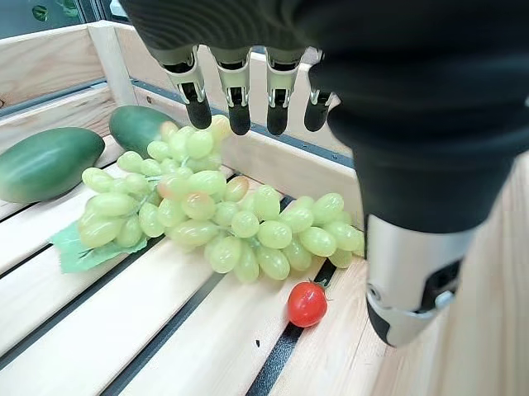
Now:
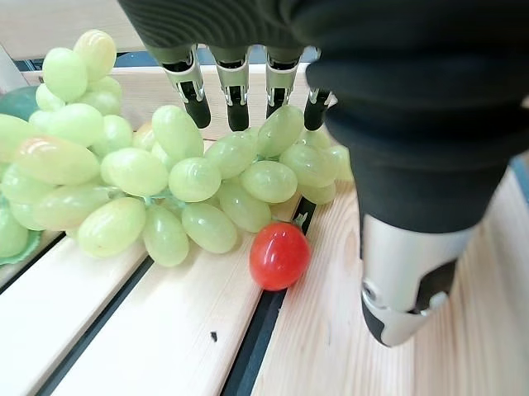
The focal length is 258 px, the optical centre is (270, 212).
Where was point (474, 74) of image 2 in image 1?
on the gripper
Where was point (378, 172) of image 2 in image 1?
on the gripper
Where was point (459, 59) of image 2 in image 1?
on the gripper
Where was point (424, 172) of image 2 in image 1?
on the gripper
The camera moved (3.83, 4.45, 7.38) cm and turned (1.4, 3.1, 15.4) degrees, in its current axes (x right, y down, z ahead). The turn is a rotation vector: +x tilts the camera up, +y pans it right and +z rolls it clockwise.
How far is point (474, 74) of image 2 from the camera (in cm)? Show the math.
In image 1: it moves with the camera, so can't triangulate
Depth by eye ≈ 3.9 cm
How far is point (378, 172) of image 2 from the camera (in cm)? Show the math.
In image 1: it moves with the camera, so can't triangulate
Depth by eye ≈ 5.4 cm
